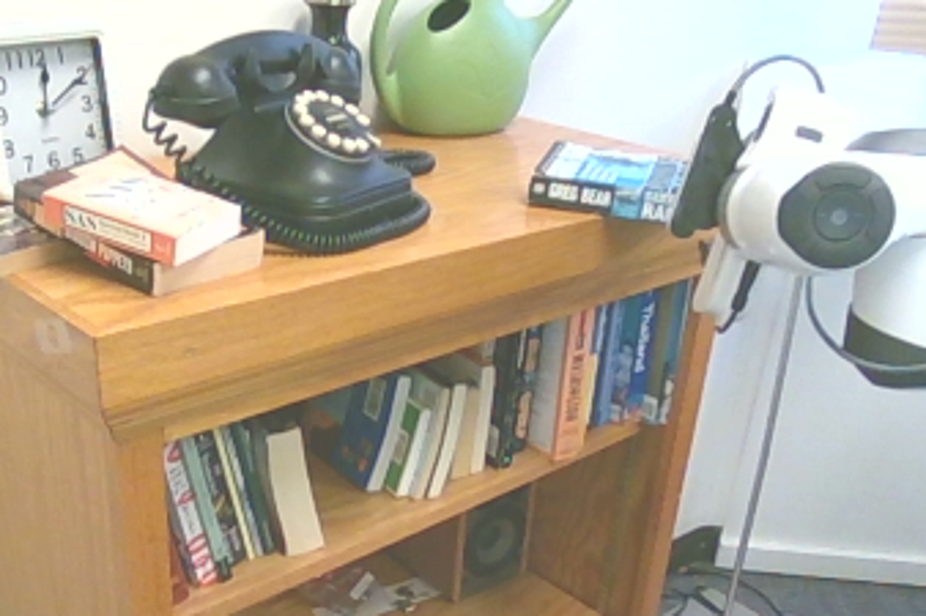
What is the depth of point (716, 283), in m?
0.89
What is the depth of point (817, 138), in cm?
82.3
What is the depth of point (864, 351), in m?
0.77
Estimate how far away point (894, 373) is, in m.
0.76
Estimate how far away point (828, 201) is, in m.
0.70
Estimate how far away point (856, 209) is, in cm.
69.5
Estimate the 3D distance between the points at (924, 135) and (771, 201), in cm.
11.2
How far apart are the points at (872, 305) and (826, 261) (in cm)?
8.1
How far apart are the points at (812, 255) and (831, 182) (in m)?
0.05
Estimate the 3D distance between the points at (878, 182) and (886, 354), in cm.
13.0
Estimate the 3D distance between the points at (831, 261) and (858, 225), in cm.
2.7
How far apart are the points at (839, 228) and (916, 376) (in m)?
0.13
